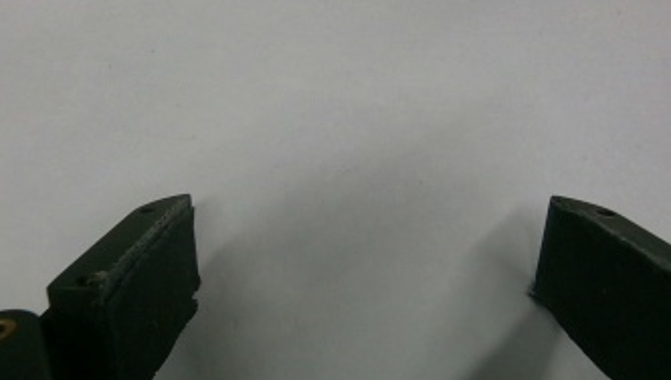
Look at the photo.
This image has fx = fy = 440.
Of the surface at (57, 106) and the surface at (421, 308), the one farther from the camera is the surface at (57, 106).
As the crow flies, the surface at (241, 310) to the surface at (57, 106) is 0.082 metres.
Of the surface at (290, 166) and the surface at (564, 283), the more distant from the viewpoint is the surface at (290, 166).
